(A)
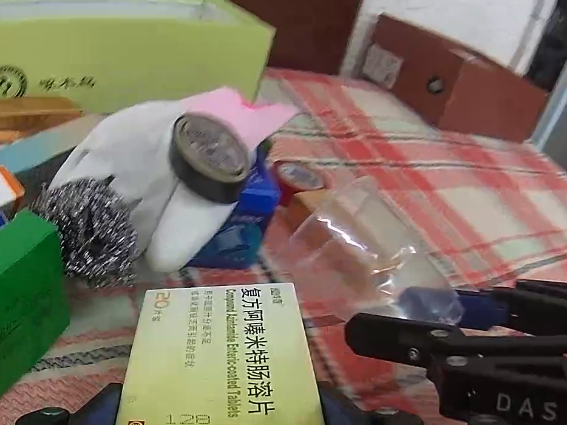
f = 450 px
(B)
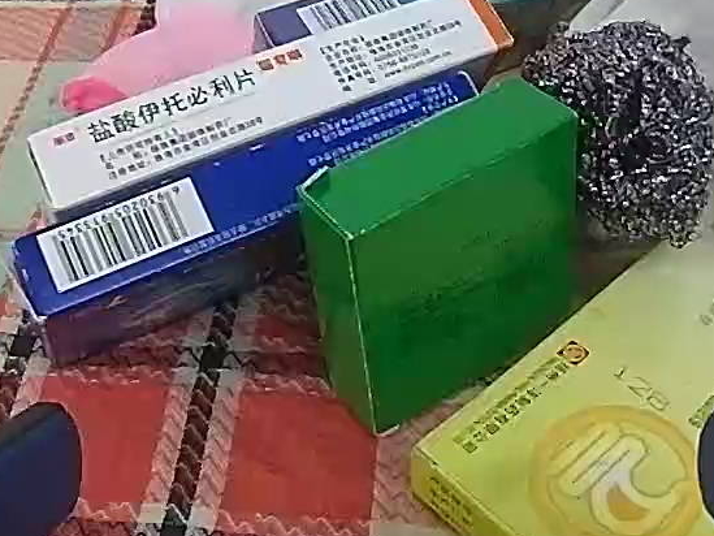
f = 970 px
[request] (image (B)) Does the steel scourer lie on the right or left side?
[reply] Right.
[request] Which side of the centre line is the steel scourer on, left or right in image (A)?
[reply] Left.
